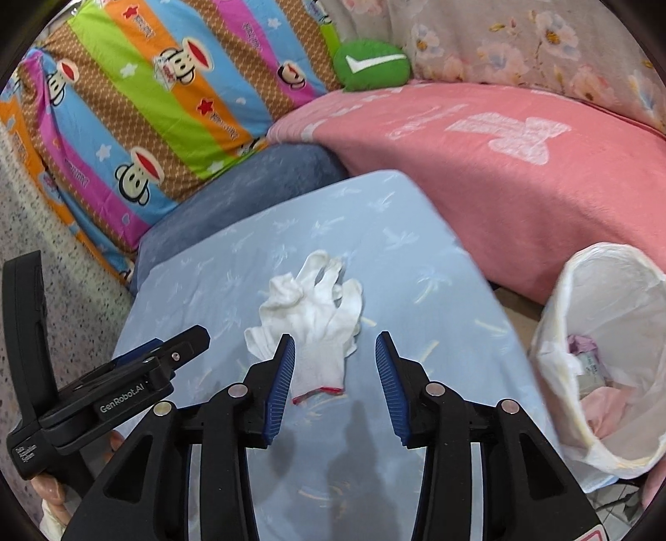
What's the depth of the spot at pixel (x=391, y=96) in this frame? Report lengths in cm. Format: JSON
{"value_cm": 71.2}

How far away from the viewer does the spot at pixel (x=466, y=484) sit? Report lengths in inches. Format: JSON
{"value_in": 1.6}

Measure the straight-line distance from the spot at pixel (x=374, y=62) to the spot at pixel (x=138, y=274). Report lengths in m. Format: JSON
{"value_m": 1.237}

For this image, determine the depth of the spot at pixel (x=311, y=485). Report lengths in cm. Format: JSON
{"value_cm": 16.0}

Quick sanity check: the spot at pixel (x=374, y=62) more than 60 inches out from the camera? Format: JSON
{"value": false}

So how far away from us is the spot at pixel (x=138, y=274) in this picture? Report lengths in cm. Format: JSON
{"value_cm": 61.4}

